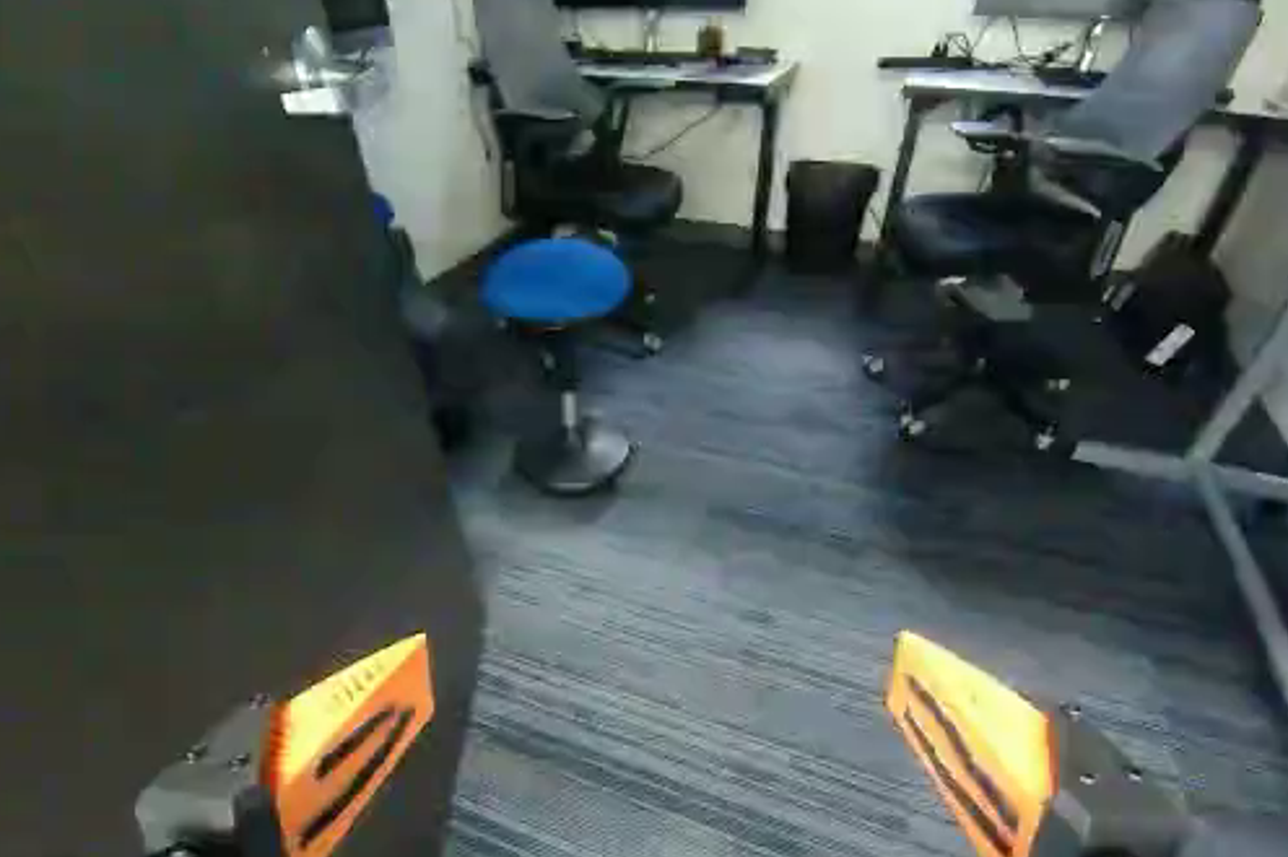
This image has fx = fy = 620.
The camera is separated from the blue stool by 1.34 metres.
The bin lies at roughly 2.50 metres from the camera.
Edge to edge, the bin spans 0.30 metres.
